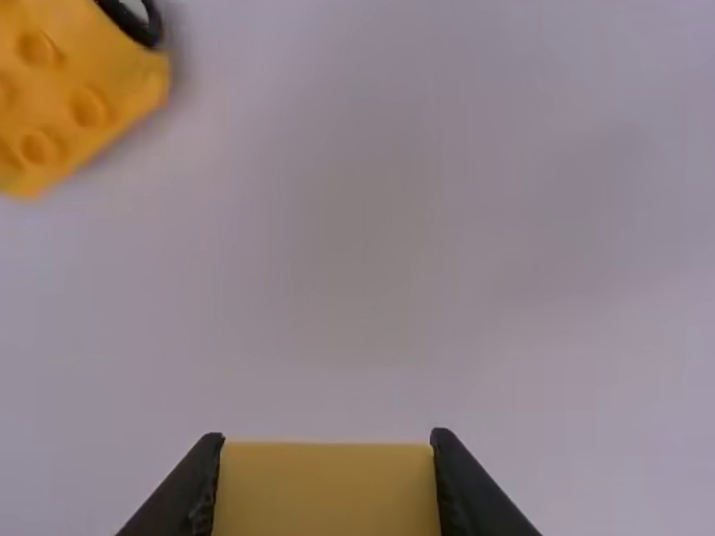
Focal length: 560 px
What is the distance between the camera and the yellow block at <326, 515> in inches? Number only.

3.0

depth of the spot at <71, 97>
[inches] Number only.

4.7

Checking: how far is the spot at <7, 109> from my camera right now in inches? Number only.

4.7

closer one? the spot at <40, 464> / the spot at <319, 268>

spot at <319, 268>

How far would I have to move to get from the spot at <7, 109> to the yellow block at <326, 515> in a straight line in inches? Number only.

4.4

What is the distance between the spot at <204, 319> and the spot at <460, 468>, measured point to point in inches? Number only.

4.5

